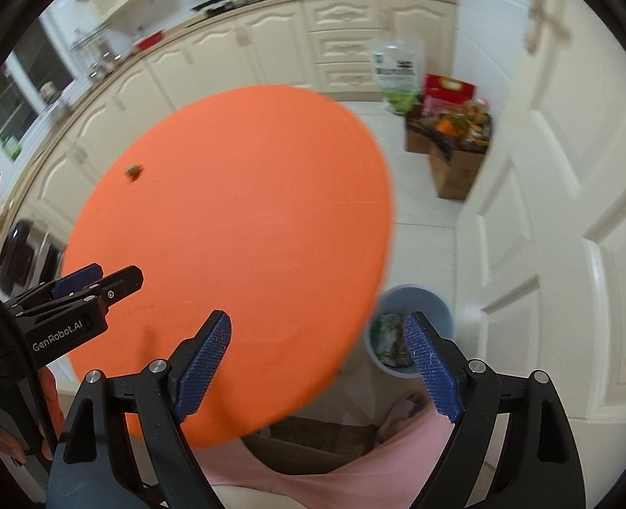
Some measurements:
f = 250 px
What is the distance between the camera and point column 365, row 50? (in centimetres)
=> 105.5
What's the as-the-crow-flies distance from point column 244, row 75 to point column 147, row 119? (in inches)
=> 31.9
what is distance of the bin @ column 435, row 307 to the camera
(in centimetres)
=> 64.9
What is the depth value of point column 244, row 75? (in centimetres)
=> 133.3
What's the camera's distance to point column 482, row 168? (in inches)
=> 25.0
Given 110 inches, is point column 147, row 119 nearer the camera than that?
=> Yes
